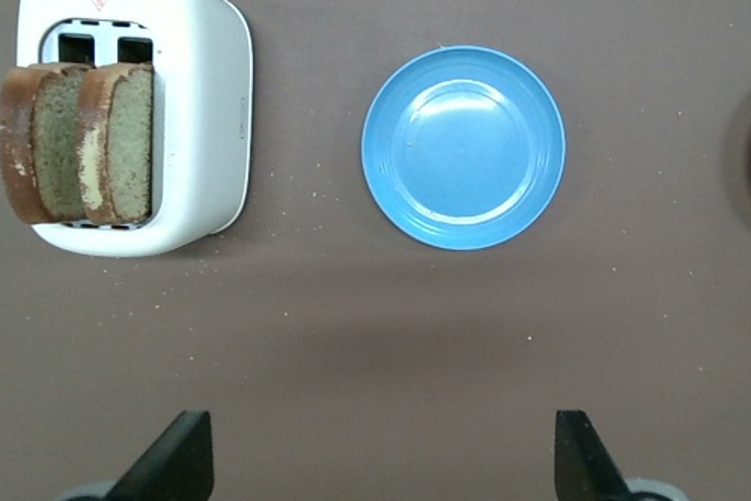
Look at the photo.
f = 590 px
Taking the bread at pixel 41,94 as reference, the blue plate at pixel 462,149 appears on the right side in the photo.
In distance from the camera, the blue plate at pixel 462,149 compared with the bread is farther.
